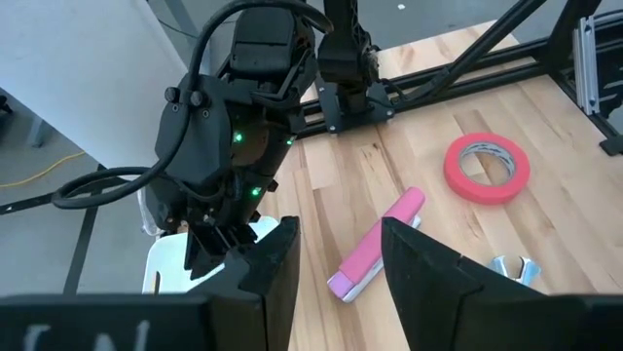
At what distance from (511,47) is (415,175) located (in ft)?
1.127

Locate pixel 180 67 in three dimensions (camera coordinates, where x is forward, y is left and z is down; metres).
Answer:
(0.365, 0.156, -0.129)

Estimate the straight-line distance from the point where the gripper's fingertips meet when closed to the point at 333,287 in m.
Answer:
0.329

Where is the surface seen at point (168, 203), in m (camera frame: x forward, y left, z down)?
(0.260, 0.120, 0.020)

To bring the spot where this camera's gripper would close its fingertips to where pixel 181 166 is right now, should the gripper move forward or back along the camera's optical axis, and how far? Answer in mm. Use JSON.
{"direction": "forward", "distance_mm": 126}

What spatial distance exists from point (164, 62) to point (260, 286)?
34.3 centimetres

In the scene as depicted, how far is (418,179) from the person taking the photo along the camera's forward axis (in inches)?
20.39

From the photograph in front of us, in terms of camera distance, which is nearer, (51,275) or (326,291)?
(326,291)

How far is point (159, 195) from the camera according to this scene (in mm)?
266

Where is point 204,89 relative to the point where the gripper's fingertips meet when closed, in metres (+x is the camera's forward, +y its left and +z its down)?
(0.113, 0.087, -0.082)

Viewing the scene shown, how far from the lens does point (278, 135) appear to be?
288 millimetres

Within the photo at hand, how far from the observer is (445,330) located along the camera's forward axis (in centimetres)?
6.6

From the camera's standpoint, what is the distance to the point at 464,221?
46.7 cm

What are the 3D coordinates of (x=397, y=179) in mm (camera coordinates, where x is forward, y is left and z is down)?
(525, -139, 2)

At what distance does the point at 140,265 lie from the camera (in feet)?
4.876

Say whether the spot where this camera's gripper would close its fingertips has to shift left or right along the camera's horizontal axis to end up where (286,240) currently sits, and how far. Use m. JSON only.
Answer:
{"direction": "left", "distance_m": 0.017}

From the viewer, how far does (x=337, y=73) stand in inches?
19.06

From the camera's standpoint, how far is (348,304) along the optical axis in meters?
0.437

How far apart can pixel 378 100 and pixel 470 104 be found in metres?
0.171

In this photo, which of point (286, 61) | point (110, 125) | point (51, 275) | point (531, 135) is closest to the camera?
point (286, 61)

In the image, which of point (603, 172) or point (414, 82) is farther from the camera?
point (414, 82)

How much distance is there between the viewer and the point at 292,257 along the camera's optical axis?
8.4cm

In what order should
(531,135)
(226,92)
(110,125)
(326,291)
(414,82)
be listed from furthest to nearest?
(414,82) > (531,135) > (326,291) > (110,125) > (226,92)

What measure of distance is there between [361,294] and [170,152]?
33.1 centimetres

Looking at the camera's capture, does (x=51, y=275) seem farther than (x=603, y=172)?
Yes

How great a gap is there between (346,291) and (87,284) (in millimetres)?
1594

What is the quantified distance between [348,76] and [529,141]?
12.59 inches
